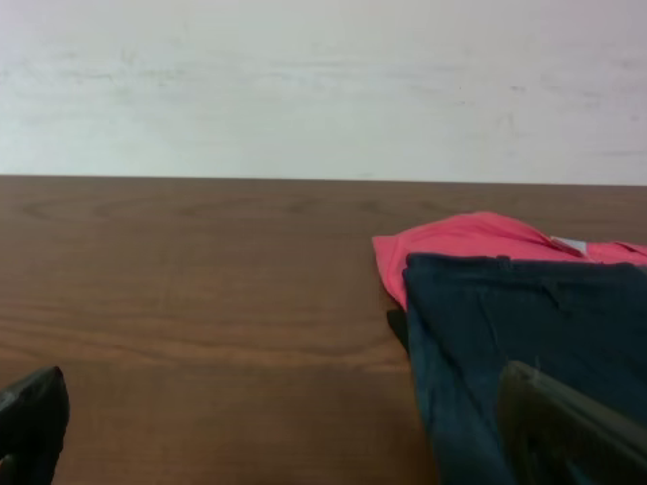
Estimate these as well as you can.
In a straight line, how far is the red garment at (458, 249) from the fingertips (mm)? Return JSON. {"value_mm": 381}
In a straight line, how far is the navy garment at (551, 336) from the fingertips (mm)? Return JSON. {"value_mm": 301}
